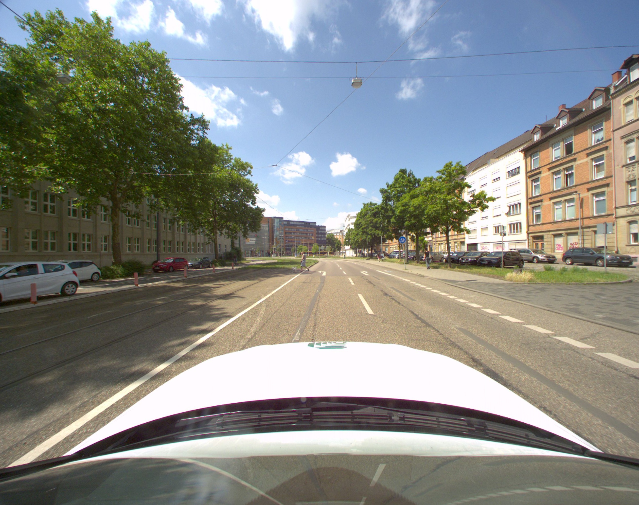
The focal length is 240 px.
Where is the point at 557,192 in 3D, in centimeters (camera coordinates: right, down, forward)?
(2702, -667, 2764)

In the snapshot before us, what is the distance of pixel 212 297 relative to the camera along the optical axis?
8763 mm

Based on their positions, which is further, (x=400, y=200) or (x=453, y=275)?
(x=400, y=200)

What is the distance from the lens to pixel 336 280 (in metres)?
13.4

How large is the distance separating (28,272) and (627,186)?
4064 centimetres

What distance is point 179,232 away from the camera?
1650 inches

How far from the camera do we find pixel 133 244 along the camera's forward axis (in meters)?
32.0

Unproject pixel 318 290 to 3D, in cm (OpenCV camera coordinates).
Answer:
(-22, 163, 997)

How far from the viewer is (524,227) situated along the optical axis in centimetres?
3221

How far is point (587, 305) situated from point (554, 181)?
99.1 ft

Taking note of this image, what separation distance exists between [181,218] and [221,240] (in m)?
19.6

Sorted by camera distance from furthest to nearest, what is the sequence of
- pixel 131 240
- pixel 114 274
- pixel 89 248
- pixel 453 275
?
1. pixel 131 240
2. pixel 89 248
3. pixel 114 274
4. pixel 453 275

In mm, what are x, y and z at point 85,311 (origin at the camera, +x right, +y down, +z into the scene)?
(-7014, 1741, 7027)

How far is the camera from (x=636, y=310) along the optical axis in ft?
20.7

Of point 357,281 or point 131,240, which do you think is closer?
point 357,281

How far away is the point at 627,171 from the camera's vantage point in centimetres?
2128

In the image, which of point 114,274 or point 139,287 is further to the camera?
point 114,274

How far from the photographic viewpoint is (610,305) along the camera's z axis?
22.7 feet

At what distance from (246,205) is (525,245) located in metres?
39.5

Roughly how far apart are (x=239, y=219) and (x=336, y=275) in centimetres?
2908

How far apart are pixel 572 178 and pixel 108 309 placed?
1580 inches

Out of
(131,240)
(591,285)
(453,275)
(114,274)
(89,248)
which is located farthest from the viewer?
(131,240)

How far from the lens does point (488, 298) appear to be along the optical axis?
8.24 m
